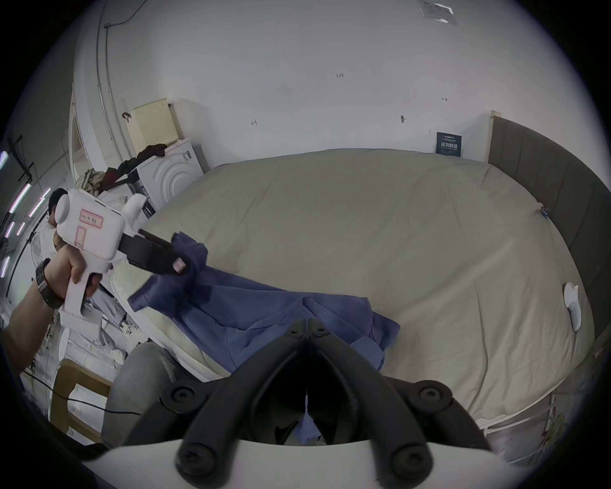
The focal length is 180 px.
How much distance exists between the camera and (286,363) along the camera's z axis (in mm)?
67

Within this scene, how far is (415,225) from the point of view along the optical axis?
38.2cm

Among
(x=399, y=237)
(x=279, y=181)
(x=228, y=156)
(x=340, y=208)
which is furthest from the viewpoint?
(x=228, y=156)

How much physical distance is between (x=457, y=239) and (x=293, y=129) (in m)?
1.132

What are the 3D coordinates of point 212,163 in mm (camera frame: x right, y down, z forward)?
(-867, -754, 1427)

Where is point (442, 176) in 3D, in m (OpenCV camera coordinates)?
(0.530, -0.265, 0.535)

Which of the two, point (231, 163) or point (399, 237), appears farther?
point (231, 163)

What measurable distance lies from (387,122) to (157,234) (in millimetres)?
1342

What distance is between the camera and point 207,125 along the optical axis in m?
1.164

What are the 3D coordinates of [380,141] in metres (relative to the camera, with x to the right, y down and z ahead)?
(0.455, -0.632, 0.928)

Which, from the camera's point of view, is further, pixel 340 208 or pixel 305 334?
pixel 340 208

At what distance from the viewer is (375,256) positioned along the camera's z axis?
346mm

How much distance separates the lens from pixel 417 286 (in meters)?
0.275

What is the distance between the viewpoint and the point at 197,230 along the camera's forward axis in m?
0.565

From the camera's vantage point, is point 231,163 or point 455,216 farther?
point 231,163

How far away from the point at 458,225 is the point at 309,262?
0.386m

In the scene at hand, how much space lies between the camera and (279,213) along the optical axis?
527 mm

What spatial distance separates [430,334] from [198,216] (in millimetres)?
799

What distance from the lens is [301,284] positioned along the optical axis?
333 millimetres

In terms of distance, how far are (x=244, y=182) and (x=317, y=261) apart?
0.638 meters

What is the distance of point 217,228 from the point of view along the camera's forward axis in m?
0.540

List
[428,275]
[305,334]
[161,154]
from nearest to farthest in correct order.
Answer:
[305,334] → [428,275] → [161,154]

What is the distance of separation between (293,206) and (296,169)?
1.127 feet
